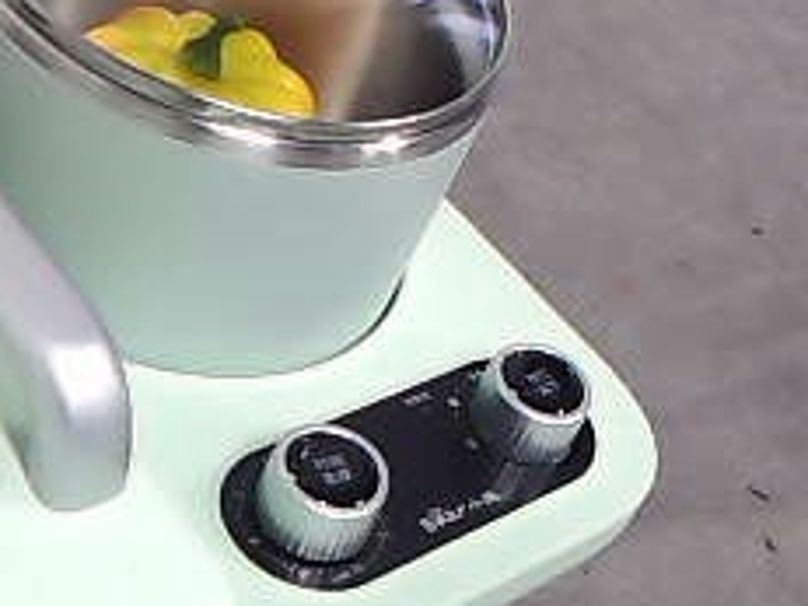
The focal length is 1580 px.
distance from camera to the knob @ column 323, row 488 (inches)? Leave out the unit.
16.4
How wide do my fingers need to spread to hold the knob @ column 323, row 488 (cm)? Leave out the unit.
3.1
